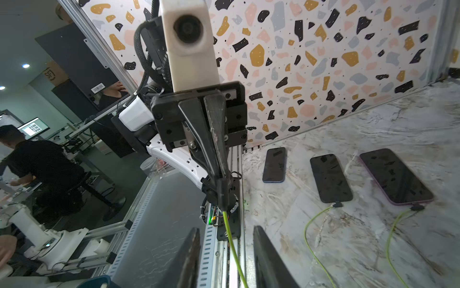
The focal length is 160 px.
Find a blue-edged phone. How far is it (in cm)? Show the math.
Pixel: (275, 159)
Edge pixels: (265, 164), (285, 165)
Apparent size = √((285 - 265)² + (165 - 164)²) = 20 px
True size ≈ 6.9 cm
Depth = focal length × true size / apparent size = 160 × 6.9 / 20 = 55.2 cm
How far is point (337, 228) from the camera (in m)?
0.360
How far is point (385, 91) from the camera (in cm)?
61.0
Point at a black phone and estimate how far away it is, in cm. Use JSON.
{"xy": [334, 190], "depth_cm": 41.5}
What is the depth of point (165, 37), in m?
0.119
